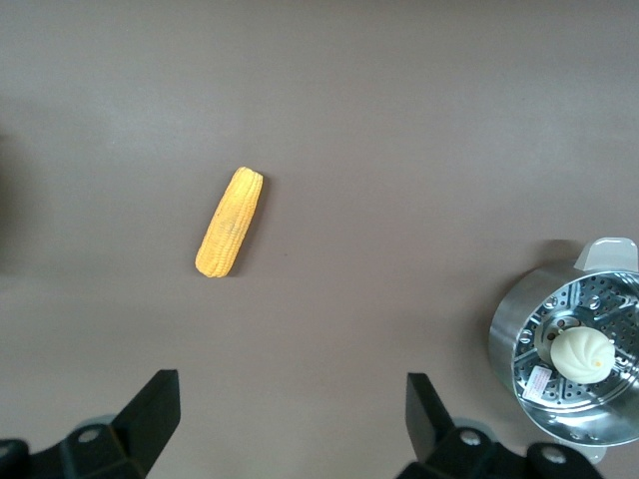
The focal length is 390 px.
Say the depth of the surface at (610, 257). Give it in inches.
about 19.7 in
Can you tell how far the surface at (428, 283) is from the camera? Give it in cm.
about 55.5 cm
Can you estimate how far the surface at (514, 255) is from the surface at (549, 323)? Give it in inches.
about 4.6 in
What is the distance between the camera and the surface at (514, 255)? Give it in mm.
about 546 mm
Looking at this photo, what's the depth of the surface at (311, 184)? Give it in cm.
about 53.8 cm
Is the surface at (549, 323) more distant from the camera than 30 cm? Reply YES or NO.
YES
